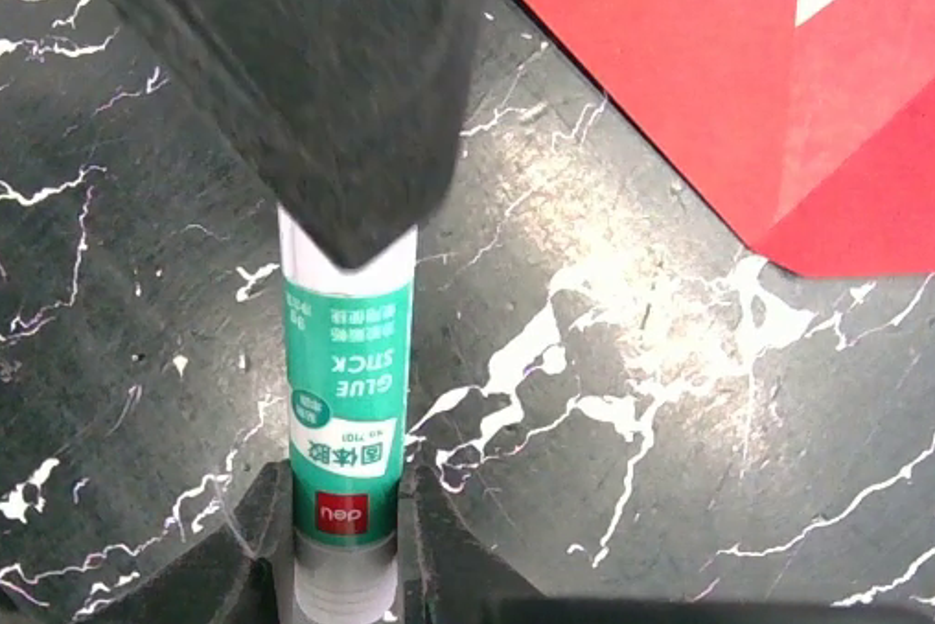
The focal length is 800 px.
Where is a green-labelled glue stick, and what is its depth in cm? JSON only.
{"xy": [345, 306], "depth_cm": 10.9}
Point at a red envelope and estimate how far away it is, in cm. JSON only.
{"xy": [899, 92], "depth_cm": 21.5}
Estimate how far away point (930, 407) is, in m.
0.229
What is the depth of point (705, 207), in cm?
22.6
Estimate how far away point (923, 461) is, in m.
0.231
